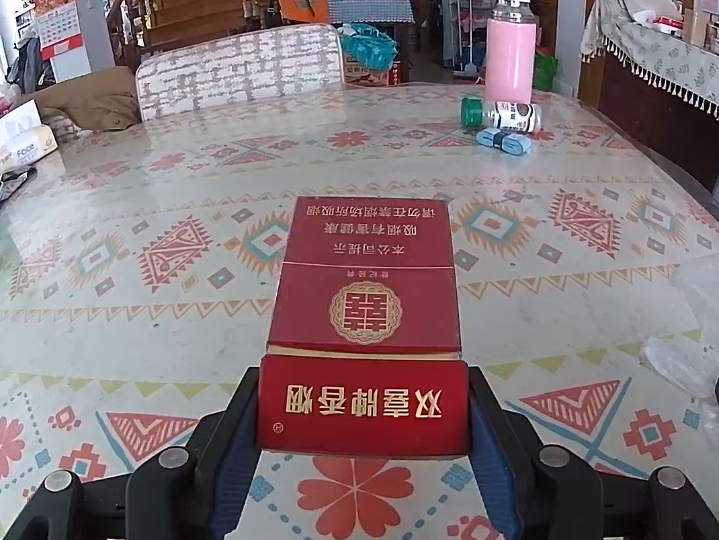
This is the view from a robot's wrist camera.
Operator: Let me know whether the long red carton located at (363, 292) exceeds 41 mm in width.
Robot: yes
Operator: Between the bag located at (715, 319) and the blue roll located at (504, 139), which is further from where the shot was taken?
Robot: blue roll
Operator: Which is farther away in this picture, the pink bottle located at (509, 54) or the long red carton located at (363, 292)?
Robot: pink bottle
